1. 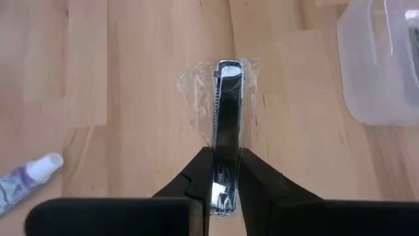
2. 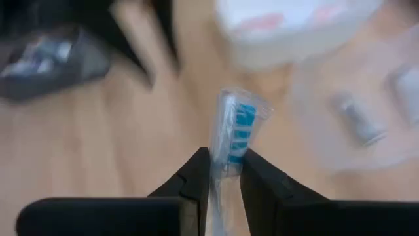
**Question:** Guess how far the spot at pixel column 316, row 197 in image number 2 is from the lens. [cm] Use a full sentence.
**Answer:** From the lens, the spot at pixel column 316, row 197 in image number 2 is about 6.0cm away.

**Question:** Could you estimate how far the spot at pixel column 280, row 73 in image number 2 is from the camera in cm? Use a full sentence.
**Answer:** The distance between the camera and the spot at pixel column 280, row 73 in image number 2 comes out to 31.6cm.

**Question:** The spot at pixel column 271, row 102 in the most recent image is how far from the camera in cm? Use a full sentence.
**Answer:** The spot at pixel column 271, row 102 in the most recent image appears at a camera distance of 29.9cm.

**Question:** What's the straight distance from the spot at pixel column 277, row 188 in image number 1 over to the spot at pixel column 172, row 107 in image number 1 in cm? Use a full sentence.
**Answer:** The segment joining the spot at pixel column 277, row 188 in image number 1 and the spot at pixel column 172, row 107 in image number 1 has a length of 16.4cm.

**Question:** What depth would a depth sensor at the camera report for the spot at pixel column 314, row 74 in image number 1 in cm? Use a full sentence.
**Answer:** Along the camera's viewing axis, the spot at pixel column 314, row 74 in image number 1 is 21.5cm out.

